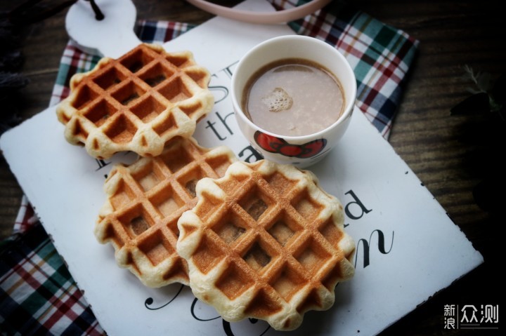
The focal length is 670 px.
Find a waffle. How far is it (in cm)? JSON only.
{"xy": [265, 244], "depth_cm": 39.9}
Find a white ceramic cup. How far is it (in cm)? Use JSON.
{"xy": [284, 143], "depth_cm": 39.6}
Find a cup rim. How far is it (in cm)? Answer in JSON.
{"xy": [308, 136], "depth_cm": 39.0}
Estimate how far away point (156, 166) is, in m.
0.434
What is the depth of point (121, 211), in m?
0.416
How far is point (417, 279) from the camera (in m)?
0.418
